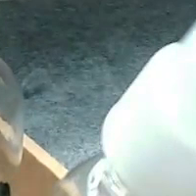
Between the spot at x=66, y=88 and the spot at x=80, y=14, which is at greater depth? Tell me briefly. Answer: It's the spot at x=80, y=14.
Determine the distance from the spot at x=106, y=94 to the spot at x=34, y=75. Tell me briefly. Answer: Somewhere around 1.9 inches.
How far does the camera sit from the spot at x=91, y=86? Tell me briefly. Answer: Close to 11.1 inches.
Depth estimate for the spot at x=34, y=75, please. Tell me briefly. Answer: Estimated at 11.0 inches.
Find the distance between the spot at x=22, y=42 and the camera. Tell me briefly. Answer: 12.1 inches from the camera.
Estimate the distance from the camera to the spot at x=118, y=40. Tell me briefly. Answer: 13.1 inches.
For this image, determine the depth of the spot at x=106, y=94. Tell me briefly. Answer: Roughly 10.9 inches.
